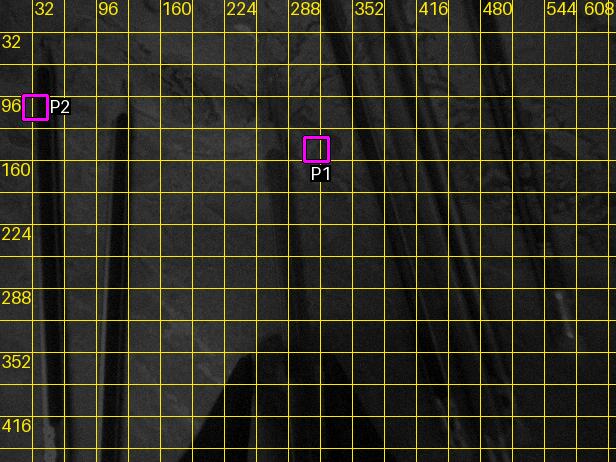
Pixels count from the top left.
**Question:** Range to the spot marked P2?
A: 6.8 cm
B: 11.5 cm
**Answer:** B: 11.5 cm

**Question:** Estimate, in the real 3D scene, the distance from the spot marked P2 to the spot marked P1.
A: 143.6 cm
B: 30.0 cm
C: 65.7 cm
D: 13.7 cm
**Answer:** D: 13.7 cm

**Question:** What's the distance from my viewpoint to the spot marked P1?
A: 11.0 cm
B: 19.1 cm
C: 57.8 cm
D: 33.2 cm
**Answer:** A: 11.0 cm

